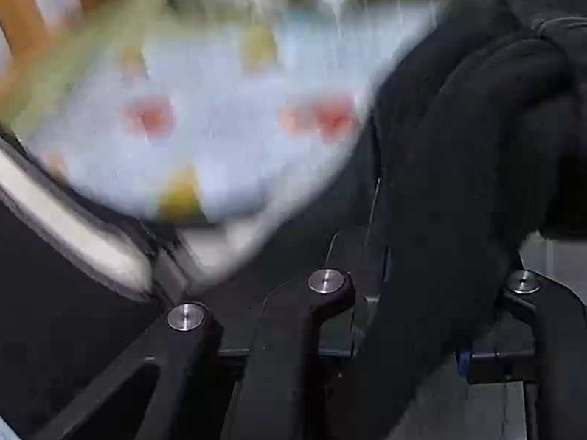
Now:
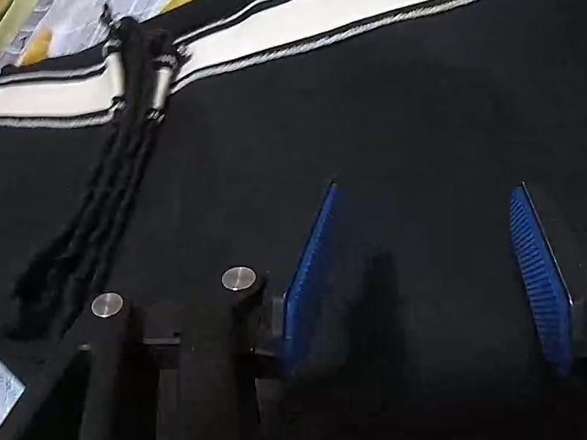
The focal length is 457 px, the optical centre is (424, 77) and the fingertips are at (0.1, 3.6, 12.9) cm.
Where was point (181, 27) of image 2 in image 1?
[175, 223]
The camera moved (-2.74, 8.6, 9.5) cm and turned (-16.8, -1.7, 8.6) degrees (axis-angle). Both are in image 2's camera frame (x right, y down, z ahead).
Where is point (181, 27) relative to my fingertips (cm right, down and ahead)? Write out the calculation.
Match in image 1: (175, 223)
Lens distortion: too large to triangulate
Depth by eye ~ 26.8 cm
Right of the camera ~ -15.9 cm
Down from the camera ~ -3.3 cm
From the fingertips = (right, down, depth) - fingertips = (-15.9, -3.3, 26.8) - (0.1, 3.6, 12.9) = (-16.0, -6.9, 13.9) cm
Between the fingers? no
